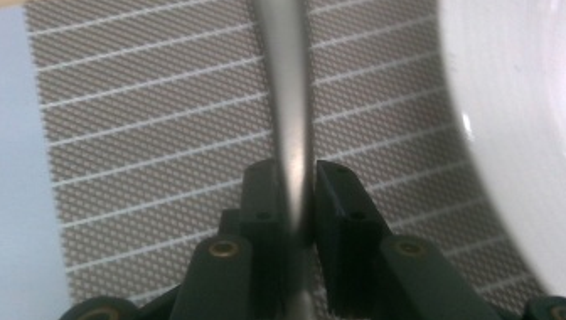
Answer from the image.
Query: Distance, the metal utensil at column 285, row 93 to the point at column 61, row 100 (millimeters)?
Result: 69
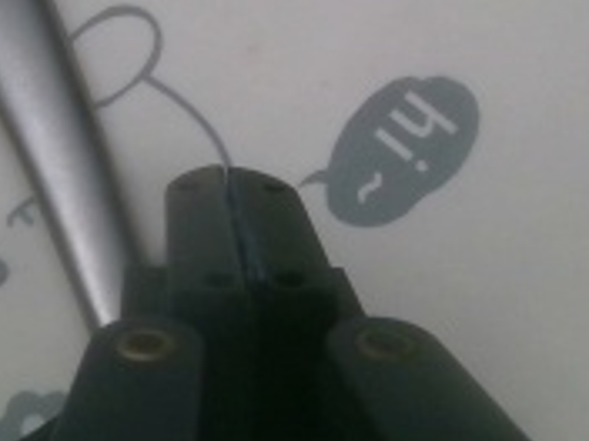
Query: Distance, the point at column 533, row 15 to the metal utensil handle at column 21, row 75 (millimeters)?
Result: 89
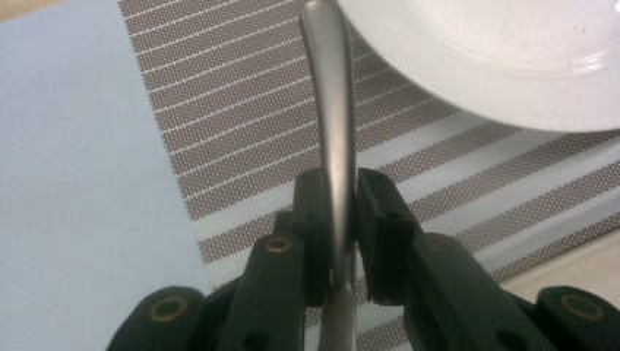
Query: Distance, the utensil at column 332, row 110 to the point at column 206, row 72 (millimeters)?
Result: 108
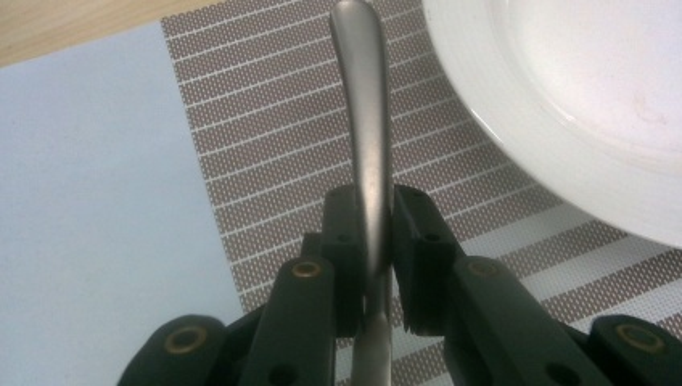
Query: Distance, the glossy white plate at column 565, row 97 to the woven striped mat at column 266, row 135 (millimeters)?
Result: 134
